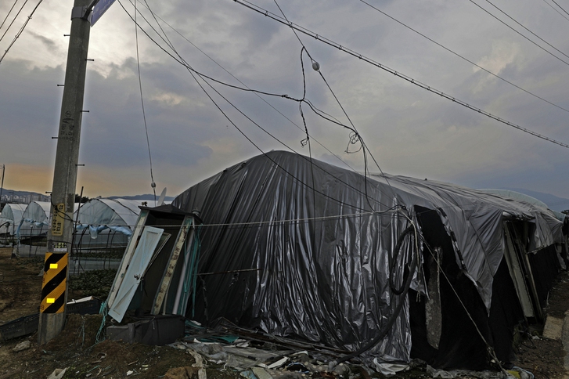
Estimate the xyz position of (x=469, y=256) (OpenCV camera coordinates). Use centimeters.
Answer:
(297, 108, 646)

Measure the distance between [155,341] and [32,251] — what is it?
54.1ft

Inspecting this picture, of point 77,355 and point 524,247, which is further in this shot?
point 524,247

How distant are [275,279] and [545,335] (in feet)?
18.9

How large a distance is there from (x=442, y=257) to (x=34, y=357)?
21.7 feet

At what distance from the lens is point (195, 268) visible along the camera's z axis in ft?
27.1

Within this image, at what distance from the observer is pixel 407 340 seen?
20.5ft

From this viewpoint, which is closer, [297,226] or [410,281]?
[410,281]

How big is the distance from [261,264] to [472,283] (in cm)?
377

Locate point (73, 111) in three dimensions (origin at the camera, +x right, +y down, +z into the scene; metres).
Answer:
(-3.72, -1.36, 6.34)

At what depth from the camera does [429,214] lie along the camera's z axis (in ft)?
21.8

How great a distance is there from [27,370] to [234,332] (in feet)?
11.0

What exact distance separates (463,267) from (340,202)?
93.7 inches

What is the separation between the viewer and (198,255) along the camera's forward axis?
8503 millimetres

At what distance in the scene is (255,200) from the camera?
28.1ft

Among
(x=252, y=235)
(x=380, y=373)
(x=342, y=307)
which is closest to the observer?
(x=380, y=373)

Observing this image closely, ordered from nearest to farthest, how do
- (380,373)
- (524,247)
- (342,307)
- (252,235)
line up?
(380,373), (342,307), (252,235), (524,247)

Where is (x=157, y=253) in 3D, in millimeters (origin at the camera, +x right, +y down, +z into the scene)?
(-2459, 1234, 7201)

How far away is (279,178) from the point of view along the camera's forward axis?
8.51 metres

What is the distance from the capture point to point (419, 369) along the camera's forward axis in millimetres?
6034

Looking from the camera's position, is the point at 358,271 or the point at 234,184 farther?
the point at 234,184

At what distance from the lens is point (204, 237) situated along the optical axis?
892 cm

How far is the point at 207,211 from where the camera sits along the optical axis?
9263 millimetres
